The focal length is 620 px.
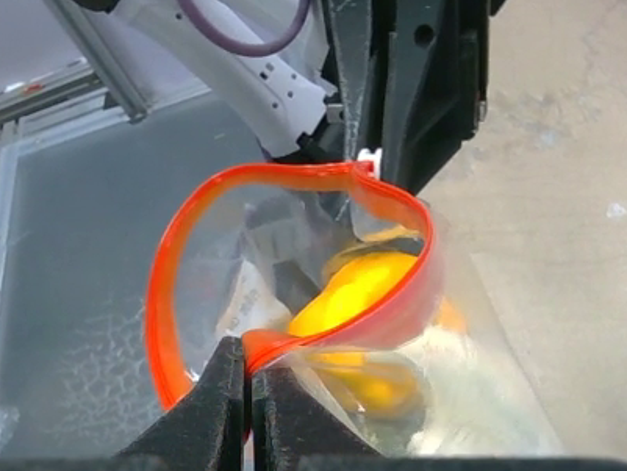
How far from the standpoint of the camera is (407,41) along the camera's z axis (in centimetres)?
26.3

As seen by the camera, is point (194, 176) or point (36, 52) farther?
point (36, 52)

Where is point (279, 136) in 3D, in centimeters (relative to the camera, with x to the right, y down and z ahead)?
(-3.2, -8.8, 56.3)

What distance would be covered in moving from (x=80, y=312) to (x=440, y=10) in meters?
0.60

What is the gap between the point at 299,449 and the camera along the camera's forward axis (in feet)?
0.26

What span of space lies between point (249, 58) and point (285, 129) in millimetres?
68

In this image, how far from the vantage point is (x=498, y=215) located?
65.1cm

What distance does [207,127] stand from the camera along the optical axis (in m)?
0.83

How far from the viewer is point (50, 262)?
78.0 cm

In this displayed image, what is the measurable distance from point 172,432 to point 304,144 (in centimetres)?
49.1

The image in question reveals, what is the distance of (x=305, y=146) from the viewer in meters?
0.56

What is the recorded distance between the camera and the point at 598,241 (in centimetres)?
60.9

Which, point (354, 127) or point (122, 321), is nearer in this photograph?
point (354, 127)

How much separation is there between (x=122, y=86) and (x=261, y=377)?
2.670 ft

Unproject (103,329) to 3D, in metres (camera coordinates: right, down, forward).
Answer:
(-0.247, 0.110, 0.699)

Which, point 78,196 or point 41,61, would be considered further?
point 41,61

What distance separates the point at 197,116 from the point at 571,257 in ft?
1.65

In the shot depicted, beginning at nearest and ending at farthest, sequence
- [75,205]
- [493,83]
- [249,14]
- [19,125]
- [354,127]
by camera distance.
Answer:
[354,127] < [249,14] < [493,83] < [75,205] < [19,125]

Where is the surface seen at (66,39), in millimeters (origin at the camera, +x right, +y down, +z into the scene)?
(-389, -308, 953)

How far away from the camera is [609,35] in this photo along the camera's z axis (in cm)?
73.3

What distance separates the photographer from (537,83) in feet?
2.38

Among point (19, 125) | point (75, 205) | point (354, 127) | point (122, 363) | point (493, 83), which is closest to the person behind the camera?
point (354, 127)

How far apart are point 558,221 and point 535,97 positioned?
16.2 cm
